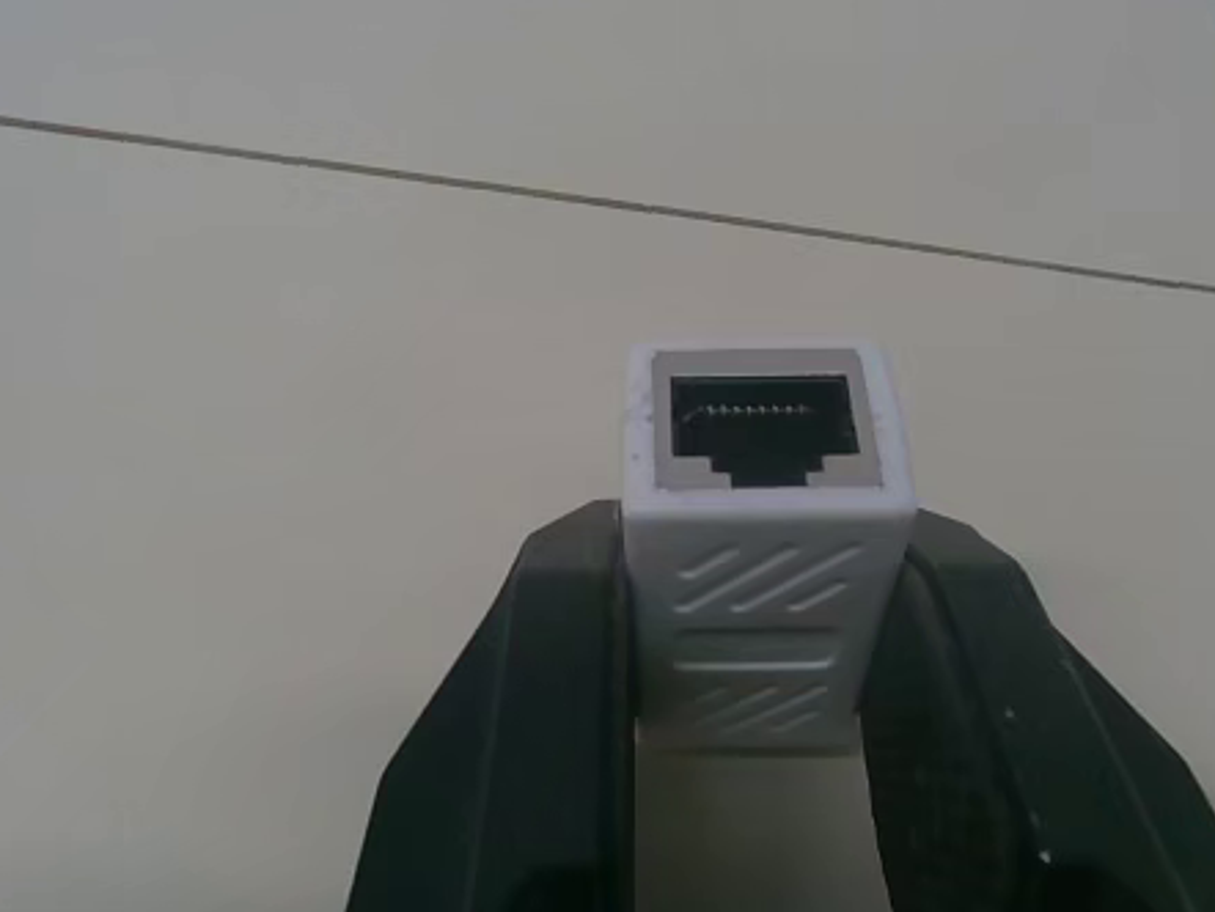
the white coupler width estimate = 2.0 cm.
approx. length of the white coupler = 3.4 cm.
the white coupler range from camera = 7.5 cm.
